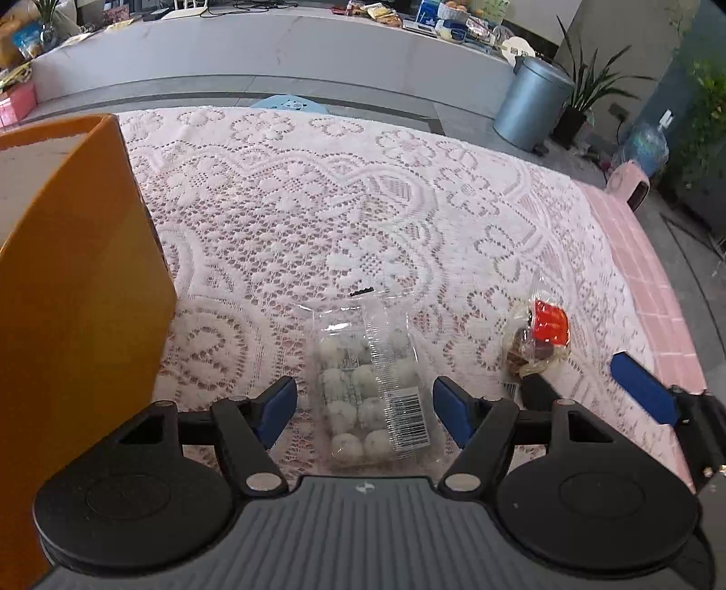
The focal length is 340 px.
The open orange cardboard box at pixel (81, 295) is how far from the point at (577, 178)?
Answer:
65.2 in
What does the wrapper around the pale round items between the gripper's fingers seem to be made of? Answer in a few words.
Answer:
Clear plastic
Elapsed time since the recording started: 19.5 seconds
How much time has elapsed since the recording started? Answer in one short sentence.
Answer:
19.5 seconds have elapsed since the recording started.
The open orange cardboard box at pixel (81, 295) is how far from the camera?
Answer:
3.1 in
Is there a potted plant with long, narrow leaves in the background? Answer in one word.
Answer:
Yes
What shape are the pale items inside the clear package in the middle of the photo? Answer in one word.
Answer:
Round
